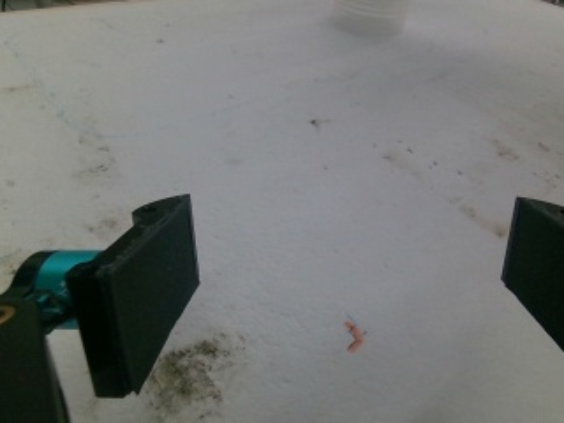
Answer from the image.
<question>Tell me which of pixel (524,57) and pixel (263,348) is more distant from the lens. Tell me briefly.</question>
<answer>Pixel (524,57) is further away.</answer>
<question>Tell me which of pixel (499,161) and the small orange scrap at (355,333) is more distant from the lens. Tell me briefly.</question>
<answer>Pixel (499,161) is further away.</answer>
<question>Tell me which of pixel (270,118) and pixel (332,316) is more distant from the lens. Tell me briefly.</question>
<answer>Pixel (270,118) is further away.</answer>
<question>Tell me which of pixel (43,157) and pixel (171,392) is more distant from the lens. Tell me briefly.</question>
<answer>Pixel (43,157) is further away.</answer>
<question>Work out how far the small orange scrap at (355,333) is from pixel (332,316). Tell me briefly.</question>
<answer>Just about 10 mm.</answer>
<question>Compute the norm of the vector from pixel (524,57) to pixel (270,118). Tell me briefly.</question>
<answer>Approximately 290 mm.</answer>
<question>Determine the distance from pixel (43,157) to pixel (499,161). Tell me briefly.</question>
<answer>My estimate is 244 mm.</answer>
